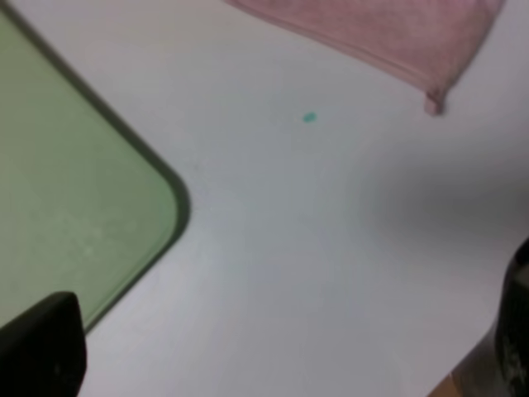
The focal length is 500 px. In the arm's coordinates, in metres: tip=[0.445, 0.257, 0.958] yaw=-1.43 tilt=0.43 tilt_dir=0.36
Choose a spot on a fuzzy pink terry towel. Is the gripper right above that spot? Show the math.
Fuzzy pink terry towel: pixel (423, 41)
Where the gripper would land: (303, 249)
Offset right in the picture ~ 0.078 m
Offset up in the picture ~ 0.134 m
Picture right, in the arm's axes = (cos(yaw), sin(yaw)) = (cos(-1.43), sin(-1.43)) = (0.140, -0.990)
Picture up, in the arm's axes = (-sin(yaw), cos(yaw)) = (0.990, 0.140)
Move = offset right * picture right + offset up * picture up = 0.078 * (0.140, -0.990) + 0.134 * (0.990, 0.140) = (0.144, -0.058) m
New position = tip + move = (0.445, 0.257) + (0.144, -0.058) = (0.589, 0.199) m
Length of the move = sqrt(0.144**2 + (-0.058)**2) = 0.155 m
Lined up (within 0.02 m)? 0.155 >= 0.02, so no
